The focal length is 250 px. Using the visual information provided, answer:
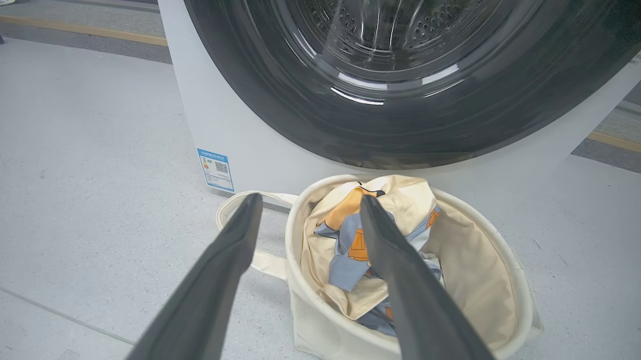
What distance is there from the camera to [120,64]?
108.0 centimetres

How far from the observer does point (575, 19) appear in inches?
8.35

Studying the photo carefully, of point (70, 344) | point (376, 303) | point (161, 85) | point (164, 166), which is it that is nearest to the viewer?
point (376, 303)

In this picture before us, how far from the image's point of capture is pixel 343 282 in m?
0.289

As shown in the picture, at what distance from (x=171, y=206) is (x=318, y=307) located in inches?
19.03

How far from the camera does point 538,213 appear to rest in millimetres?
704

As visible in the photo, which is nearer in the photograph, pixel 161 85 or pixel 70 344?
pixel 70 344

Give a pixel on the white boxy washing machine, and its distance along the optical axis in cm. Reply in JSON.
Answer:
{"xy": [240, 135], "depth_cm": 44.7}

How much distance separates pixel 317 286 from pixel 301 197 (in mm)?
118

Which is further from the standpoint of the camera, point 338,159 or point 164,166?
point 164,166

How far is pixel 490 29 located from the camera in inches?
10.26

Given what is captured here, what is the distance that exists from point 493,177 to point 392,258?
0.397 meters

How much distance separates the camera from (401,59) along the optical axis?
1.074 ft

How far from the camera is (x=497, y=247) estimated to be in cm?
33.6

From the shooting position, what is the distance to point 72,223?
1.706ft

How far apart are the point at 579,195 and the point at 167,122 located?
140.1cm

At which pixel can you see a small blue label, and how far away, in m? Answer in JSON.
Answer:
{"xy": [216, 169], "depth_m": 0.540}

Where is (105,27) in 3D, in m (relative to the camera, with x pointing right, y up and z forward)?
(-0.972, 0.673, 1.055)

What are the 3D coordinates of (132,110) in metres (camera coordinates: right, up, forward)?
(-0.657, 0.231, 0.846)
